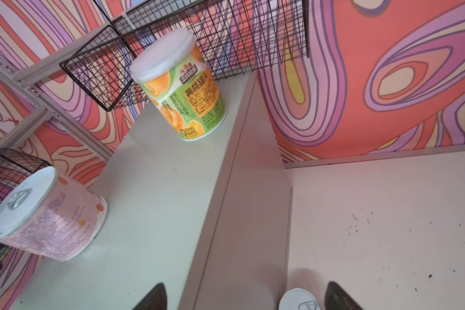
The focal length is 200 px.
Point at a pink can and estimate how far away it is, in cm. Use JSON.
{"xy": [47, 220], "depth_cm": 18.5}
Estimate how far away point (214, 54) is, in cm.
45.2
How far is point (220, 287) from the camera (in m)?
0.19
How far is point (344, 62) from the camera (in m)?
0.41
